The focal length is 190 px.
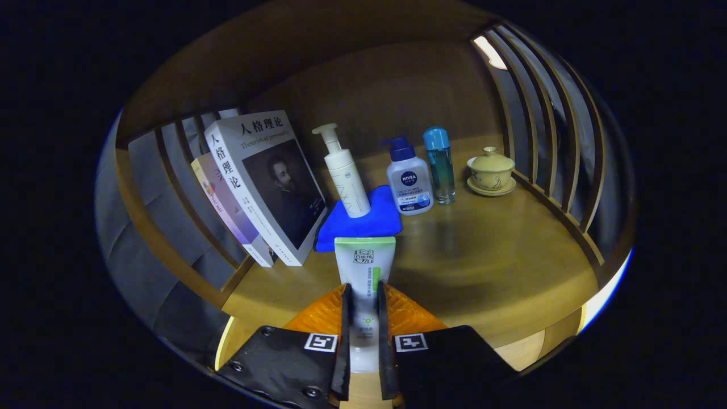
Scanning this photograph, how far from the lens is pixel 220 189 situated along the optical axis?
20.4cm

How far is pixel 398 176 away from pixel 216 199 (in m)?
0.268

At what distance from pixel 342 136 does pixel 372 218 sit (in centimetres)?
20.3

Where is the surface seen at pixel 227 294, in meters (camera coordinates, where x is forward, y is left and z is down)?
(0.221, 0.242, 0.163)

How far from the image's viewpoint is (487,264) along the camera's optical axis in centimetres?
16.7

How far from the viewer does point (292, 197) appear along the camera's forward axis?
27.5 centimetres

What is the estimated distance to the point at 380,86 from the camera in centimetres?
27.1

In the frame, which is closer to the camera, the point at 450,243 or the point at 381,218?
the point at 450,243

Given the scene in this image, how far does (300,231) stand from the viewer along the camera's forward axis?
0.912 feet

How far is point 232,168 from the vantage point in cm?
17.6

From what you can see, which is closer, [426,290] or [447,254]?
[426,290]

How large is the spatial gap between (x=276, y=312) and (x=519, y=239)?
1.082ft

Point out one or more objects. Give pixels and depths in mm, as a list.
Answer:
- slim blue bottle [439,165]: 253 mm
- saucer [500,192]: 243 mm
- blue pump [409,182]: 257 mm
- white pump bottle [346,174]: 276 mm
- wooden countertop [488,273]: 157 mm
- folded blue cloth [358,224]: 273 mm

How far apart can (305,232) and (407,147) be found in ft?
0.704

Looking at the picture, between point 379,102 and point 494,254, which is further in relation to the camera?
point 379,102

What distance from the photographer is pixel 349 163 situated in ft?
0.899

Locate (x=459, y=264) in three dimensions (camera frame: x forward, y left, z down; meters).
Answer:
(0.183, -0.103, 0.067)

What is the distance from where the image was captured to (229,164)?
0.173 meters
